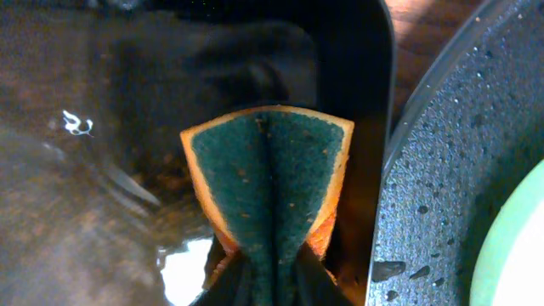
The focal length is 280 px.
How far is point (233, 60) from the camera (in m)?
0.101
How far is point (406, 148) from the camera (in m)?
0.121
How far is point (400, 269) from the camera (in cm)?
13.4
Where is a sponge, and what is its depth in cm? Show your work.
Pixel: (267, 152)
Edges: (195, 191), (335, 216)
Apparent size = √((335 - 195)² + (216 - 191)²) = 142 px
Actual size ≈ 4.2 cm
Distance = focal length × actual size / apparent size = 280 × 4.2 / 142 = 8.3 cm
